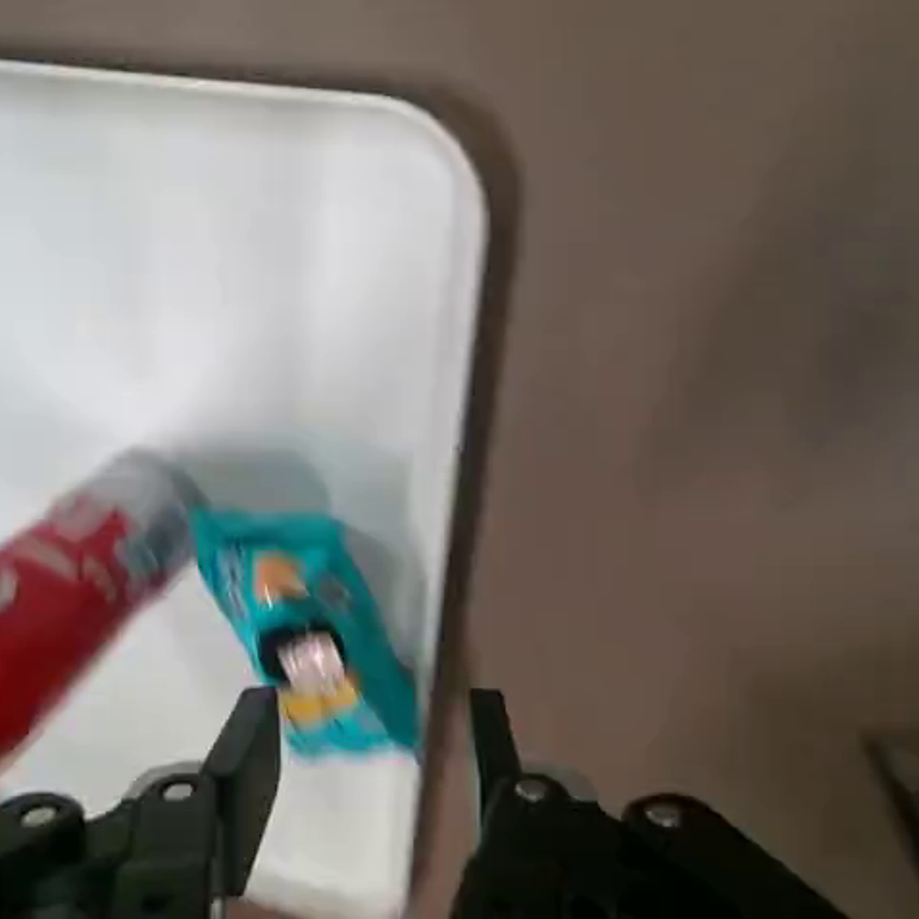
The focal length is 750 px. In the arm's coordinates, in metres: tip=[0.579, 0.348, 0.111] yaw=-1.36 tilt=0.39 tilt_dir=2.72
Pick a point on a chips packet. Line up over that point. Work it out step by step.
Chips packet: at (302, 633)
Going straight down, the gripper lands at: (467, 494)
Error right in the picture ≈ -0.047 m
Error up in the picture ≈ -0.040 m
Picture right, in the arm's axes = (cos(yaw), sin(yaw)) = (cos(-1.36), sin(-1.36)) = (0.209, -0.978)
Picture up, in the arm's axes = (-sin(yaw), cos(yaw)) = (0.978, 0.209)
Move = error right × picture right + error up × picture up = -0.047 × (0.209, -0.978) + (-0.040) × (0.978, 0.209) = (-0.049, 0.038) m
Goal = tip + move = (0.579, 0.348) + (-0.049, 0.038) = (0.530, 0.386) m
Length of the move = √((-0.049)² + 0.038²) = 0.062 m
Lined up already (within 0.02 m)? 0.062 ≥ 0.02, so no
